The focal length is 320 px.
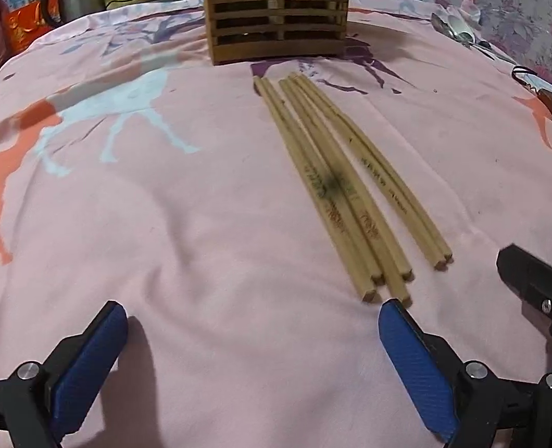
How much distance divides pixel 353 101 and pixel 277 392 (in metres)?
0.216

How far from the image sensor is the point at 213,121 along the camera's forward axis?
0.690 ft

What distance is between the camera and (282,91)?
0.800 feet

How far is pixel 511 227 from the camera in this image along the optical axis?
0.498 feet

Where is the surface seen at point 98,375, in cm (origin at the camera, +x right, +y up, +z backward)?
(-5.5, -4.9, -8.2)

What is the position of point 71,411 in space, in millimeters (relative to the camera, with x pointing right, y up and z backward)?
(-53, -51, -61)

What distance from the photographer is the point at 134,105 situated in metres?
0.228

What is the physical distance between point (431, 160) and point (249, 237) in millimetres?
131

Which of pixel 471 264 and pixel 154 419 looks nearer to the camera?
pixel 154 419

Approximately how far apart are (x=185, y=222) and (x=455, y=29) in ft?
2.190

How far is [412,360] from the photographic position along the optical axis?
87 mm

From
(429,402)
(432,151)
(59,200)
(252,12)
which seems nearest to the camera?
(429,402)

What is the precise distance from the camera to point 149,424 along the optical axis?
85 millimetres

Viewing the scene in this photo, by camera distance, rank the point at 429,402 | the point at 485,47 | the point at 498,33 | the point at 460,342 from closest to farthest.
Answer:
the point at 429,402, the point at 460,342, the point at 485,47, the point at 498,33

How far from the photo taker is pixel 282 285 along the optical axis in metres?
0.127

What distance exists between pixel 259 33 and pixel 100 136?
185mm

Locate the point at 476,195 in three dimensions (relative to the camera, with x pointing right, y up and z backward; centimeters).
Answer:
(12.3, 1.6, -16.8)

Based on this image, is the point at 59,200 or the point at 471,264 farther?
the point at 59,200

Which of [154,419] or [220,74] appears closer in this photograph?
[154,419]

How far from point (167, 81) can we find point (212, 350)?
0.799ft

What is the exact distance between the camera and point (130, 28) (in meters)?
0.420

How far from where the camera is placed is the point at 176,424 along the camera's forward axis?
86 millimetres
